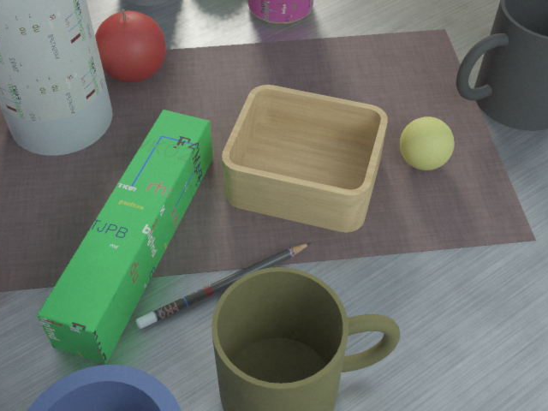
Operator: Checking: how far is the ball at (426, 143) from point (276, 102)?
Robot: 0.127 m.
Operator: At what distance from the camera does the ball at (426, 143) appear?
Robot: 0.550 m.
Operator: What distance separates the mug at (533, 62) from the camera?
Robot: 0.558 m.
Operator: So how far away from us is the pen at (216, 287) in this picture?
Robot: 0.502 m.
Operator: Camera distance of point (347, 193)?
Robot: 0.508 m.
